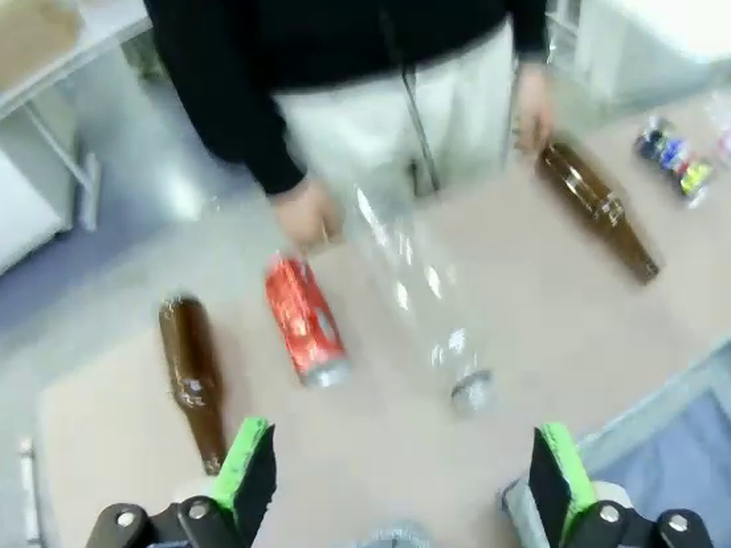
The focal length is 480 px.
Hey, how wide's the red can seen at column 303, row 320? Roughly is fine.
2 inches
What does the red can seen at column 303, row 320 measure lengthwise? Roughly is fine.
6 inches
Tell me the distance between the camera and the dark blue can seen at column 670, row 155. Roughly is fine.
19 inches
Let me know the depth of the red can seen at column 303, row 320. Roughly is fine.
18 inches
